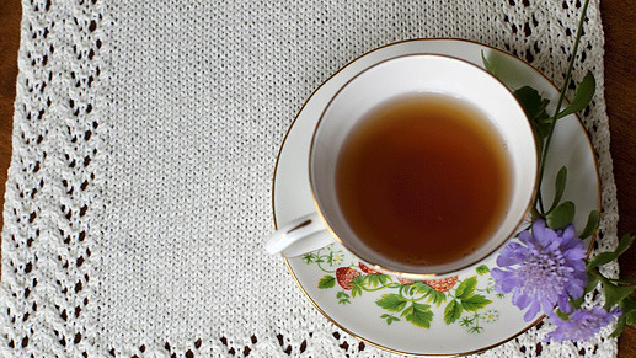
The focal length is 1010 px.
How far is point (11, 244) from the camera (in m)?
0.47
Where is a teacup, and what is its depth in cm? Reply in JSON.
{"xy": [418, 167], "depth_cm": 42.8}
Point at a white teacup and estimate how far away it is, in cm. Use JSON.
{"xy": [396, 89], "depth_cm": 42.4}
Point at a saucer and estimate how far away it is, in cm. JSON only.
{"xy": [418, 300], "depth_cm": 44.2}
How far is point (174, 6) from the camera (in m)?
0.48
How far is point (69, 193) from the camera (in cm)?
47.2
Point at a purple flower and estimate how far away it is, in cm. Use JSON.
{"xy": [541, 270], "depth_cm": 40.0}
